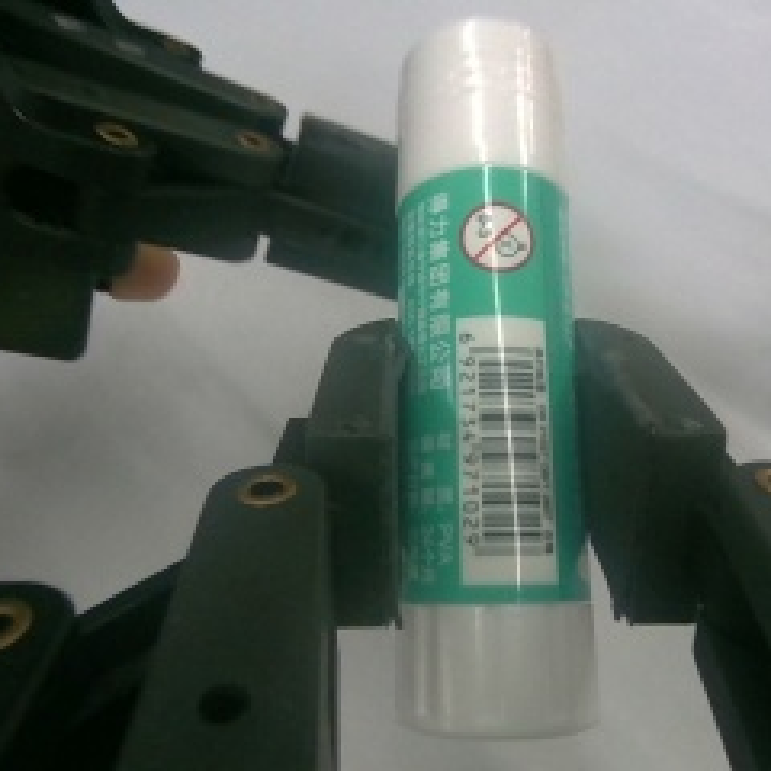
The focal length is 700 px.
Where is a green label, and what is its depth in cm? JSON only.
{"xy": [486, 316], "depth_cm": 9.3}
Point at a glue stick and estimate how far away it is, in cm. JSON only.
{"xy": [496, 615], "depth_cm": 8.4}
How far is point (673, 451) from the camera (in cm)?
7.5
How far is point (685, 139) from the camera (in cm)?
24.8
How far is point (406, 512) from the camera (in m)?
0.093
